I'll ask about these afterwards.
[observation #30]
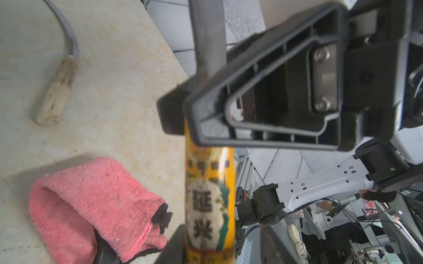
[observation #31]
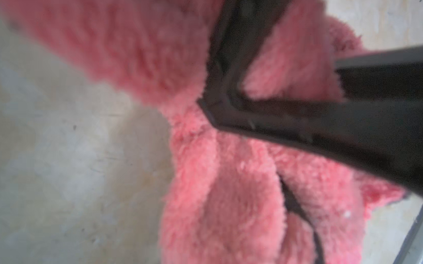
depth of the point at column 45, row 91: 7.5cm.
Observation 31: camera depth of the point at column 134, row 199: 8.4cm.
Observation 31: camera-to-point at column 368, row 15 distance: 13.4cm.
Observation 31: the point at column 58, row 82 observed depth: 7.6cm.
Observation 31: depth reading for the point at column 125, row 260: 8.3cm.
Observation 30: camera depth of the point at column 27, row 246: 18.9cm.
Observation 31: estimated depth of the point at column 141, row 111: 8.5cm.
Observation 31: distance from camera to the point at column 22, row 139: 7.3cm.
